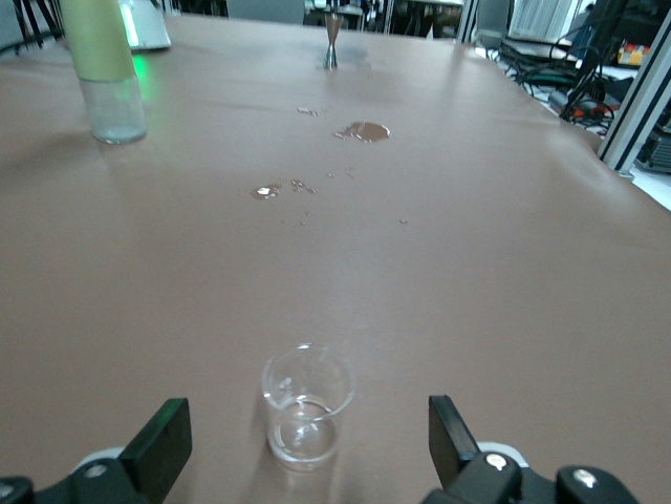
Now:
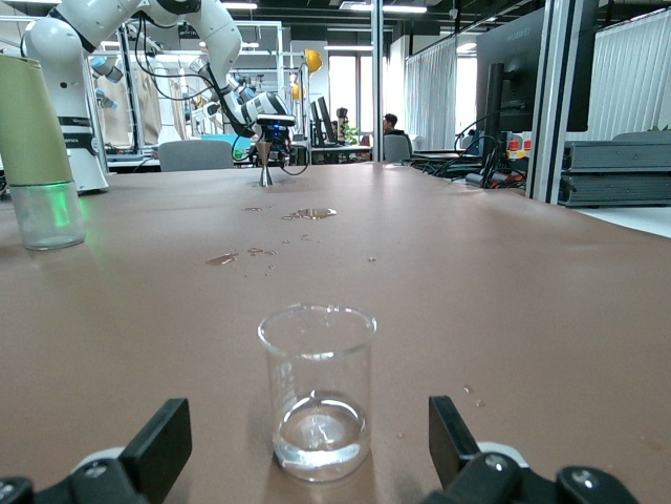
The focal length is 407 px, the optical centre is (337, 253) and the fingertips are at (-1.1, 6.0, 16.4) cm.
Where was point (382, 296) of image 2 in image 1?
[401, 274]
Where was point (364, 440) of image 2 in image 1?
[334, 446]
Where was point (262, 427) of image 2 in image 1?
[264, 409]
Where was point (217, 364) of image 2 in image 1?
[240, 333]
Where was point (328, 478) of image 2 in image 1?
[302, 469]
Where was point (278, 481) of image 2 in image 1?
[266, 461]
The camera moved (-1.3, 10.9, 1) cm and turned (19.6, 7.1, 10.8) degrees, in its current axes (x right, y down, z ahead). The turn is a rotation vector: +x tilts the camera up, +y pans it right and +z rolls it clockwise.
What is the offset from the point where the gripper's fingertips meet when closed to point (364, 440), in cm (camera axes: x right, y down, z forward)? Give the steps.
In image 1: (334, 446)
Lens distortion: small
Corrected for the turn = (334, 446) rotated by (-19.6, -7.1, -10.8) degrees = (337, 661)
Shift in y = 661 - 440 = 221 px
Pixels from centre = 661 - 253 = 408 px
Depth = (focal length · move down - pixels from centre · move ahead) / shift = (407 · 10.9 - 408 · 1) / 221 = (4436.3 - 408) / 221 = 4028.3 / 221 = 18.2 cm
Right of the camera = (x - centre x) · depth / focal length = (364 - 337) · 18.2 / 407 = 1.2 cm
Down from the camera = (y - centre y) · depth / focal length = (440 - 253) · 18.2 / 407 = 8.4 cm
Offset = (right, down, depth) - fingertips = (1.2, 8.4, 18.2) - (-1.1, 6.0, 16.4) = (2.3, 2.4, 1.8) cm
Between the fingers? no
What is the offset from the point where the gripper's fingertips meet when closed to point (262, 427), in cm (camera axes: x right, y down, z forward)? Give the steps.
In image 1: (264, 409)
Lens distortion: small
Corrected for the turn = (264, 409) rotated by (-19.6, -7.1, -10.8) degrees = (241, 631)
Shift in y = 631 - 427 = 204 px
Pixels from centre = 631 - 253 = 378 px
Depth = (focal length · move down - pixels from centre · move ahead) / shift = (407 · 10.9 - 378 · 1) / 204 = (4436.3 - 378) / 204 = 4058.3 / 204 = 19.9 cm
Right of the camera = (x - centre x) · depth / focal length = (262 - 337) · 19.9 / 407 = -3.7 cm
Down from the camera = (y - centre y) · depth / focal length = (427 - 253) · 19.9 / 407 = 8.5 cm
Offset = (right, down, depth) - fingertips = (-3.7, 8.5, 19.9) - (-1.1, 6.0, 16.4) = (-2.6, 2.5, 3.5) cm
Between the fingers? no
